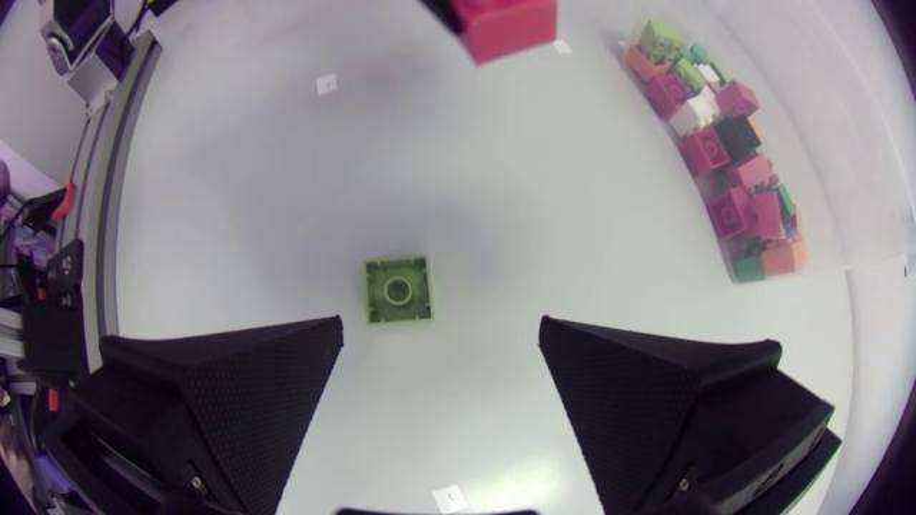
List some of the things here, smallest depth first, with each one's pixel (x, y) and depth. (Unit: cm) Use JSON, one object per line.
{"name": "pink toy block", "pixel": [493, 29], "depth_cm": 8.3}
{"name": "green toy block", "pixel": [397, 289], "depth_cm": 15.9}
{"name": "green toy block", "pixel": [690, 77], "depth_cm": 16.4}
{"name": "white toy block", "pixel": [697, 113], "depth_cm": 17.3}
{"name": "green toy block", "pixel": [660, 40], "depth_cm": 17.5}
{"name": "pink toy block", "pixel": [703, 152], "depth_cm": 18.2}
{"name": "pink toy block", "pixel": [667, 93], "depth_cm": 19.6}
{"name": "pink toy block", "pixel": [646, 69], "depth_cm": 20.7}

